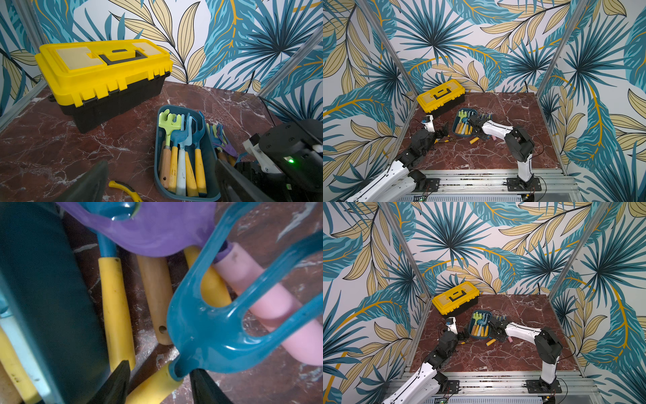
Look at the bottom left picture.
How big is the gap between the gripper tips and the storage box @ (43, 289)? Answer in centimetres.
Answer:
Straight-line range from the fingertips to the storage box @ (43, 289): 9.6 centimetres.
